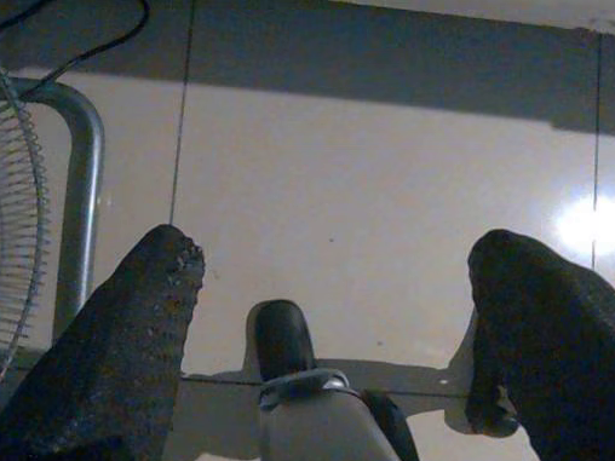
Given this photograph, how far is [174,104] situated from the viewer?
24.87 inches

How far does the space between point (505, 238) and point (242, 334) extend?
55.7 centimetres

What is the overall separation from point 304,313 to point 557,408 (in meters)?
0.567

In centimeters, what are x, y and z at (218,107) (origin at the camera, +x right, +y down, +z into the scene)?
(-11.7, -16.1, 63.7)

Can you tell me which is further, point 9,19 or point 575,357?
point 9,19

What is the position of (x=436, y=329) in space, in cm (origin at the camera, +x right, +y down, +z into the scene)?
(16.8, 13.0, 64.4)

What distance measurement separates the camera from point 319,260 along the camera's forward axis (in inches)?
25.04

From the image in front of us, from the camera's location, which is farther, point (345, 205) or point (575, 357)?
point (345, 205)

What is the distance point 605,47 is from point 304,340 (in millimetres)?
586

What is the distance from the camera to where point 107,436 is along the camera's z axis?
62mm

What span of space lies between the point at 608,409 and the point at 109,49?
67.9 cm

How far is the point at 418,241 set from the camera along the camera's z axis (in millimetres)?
649

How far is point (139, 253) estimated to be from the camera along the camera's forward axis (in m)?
0.088

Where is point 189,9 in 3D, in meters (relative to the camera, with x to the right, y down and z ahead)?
(-0.155, -0.290, 0.634)

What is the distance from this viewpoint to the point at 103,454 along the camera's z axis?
62 mm

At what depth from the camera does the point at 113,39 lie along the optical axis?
0.621 m

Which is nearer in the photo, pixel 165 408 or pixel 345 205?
pixel 165 408

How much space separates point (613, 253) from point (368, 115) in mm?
385

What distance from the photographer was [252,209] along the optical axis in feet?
2.074

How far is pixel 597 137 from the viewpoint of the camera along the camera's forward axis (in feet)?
2.256

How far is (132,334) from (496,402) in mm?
629
